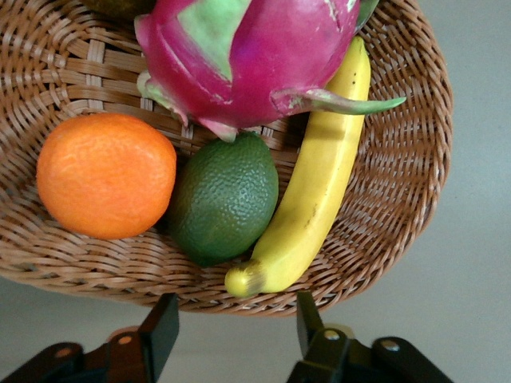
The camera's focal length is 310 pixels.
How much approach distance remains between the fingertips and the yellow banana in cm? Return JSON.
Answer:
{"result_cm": 5.2}
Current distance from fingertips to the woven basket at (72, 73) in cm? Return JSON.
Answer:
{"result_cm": 17.4}
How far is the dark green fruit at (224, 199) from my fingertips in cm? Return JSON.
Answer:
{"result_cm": 5.7}
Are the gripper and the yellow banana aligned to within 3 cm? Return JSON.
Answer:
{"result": false}
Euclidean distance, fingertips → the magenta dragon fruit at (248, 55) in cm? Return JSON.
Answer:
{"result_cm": 12.3}
